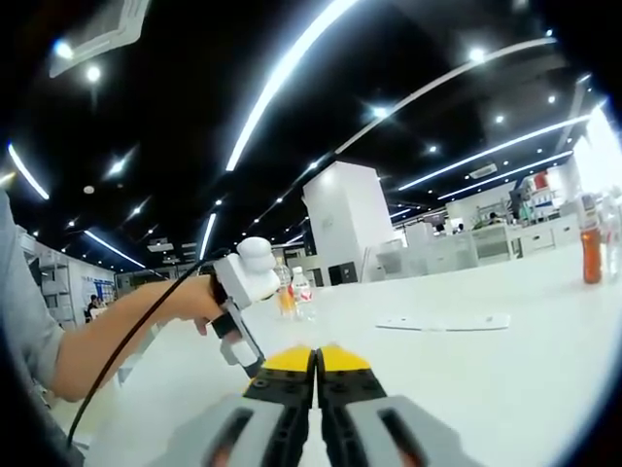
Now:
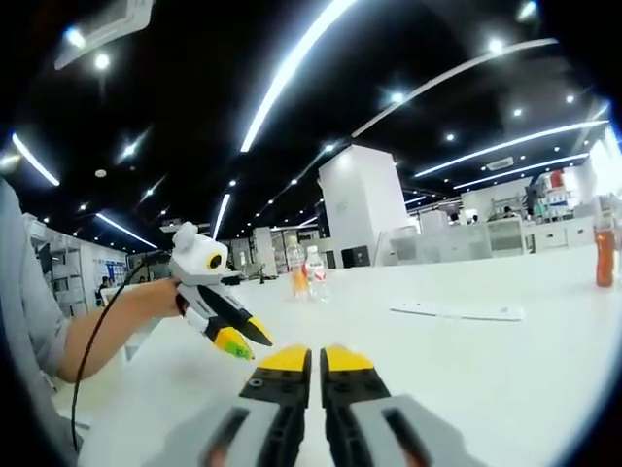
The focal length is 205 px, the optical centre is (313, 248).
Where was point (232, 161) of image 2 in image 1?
[218, 181]
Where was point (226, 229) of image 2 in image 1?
[213, 248]
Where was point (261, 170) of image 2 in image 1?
[247, 189]
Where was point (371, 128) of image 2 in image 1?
[355, 144]
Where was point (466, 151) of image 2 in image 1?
[450, 161]
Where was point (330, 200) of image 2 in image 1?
[316, 218]
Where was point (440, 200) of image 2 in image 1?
[425, 212]
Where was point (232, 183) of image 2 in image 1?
[218, 202]
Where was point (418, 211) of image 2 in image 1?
[403, 224]
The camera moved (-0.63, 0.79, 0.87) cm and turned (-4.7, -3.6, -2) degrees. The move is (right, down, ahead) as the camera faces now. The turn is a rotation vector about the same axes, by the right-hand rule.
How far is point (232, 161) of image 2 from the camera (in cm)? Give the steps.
Same point in image 1: (218, 181)
Lens distortion: too large to triangulate
Estimated depth: about 326.7 cm
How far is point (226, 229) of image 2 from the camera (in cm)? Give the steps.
Same point in image 1: (213, 248)
Lens distortion: too large to triangulate
Estimated depth: about 547.1 cm
